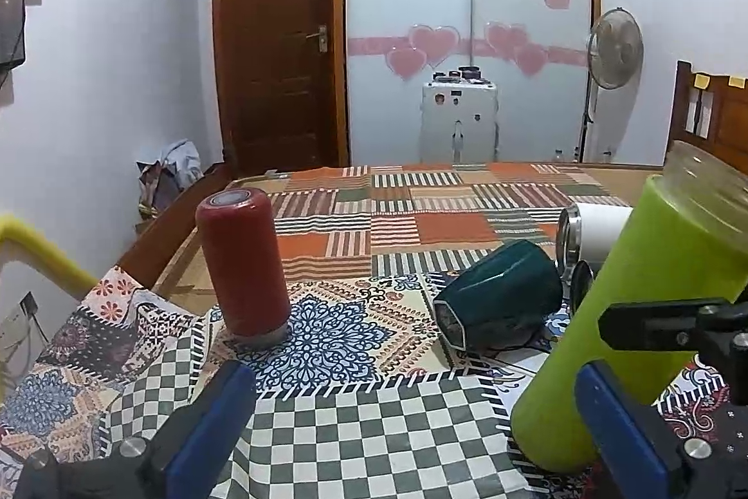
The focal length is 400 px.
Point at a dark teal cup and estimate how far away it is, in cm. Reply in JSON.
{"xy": [500, 304], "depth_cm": 27.4}
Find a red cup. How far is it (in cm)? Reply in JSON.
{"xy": [246, 272], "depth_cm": 26.5}
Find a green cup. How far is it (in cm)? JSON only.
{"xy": [617, 275], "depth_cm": 14.1}
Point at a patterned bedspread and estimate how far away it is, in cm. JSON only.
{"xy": [364, 469], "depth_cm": 20.5}
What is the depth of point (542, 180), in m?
1.273
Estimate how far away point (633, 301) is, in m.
0.133
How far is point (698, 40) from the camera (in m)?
1.211
